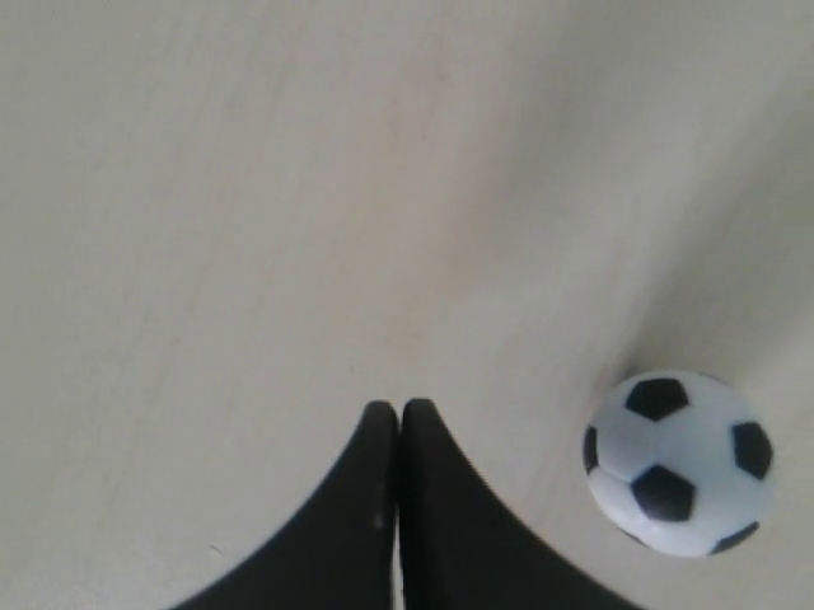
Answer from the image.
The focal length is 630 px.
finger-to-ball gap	49 mm
